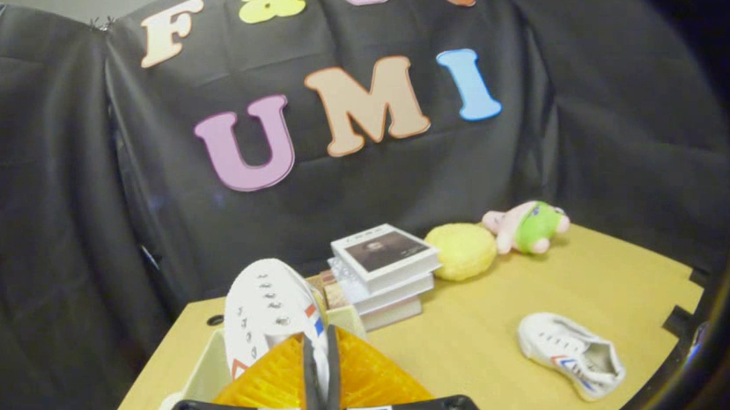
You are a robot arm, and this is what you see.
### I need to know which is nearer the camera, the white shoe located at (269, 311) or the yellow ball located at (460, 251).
the white shoe

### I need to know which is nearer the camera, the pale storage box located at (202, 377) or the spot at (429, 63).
the pale storage box located at (202, 377)

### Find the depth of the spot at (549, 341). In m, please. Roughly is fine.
~0.30 m

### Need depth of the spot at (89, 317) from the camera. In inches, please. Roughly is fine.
~17 in

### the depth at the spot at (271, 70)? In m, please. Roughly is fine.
~0.84 m

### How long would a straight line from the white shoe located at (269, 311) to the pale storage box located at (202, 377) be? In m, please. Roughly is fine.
~0.22 m

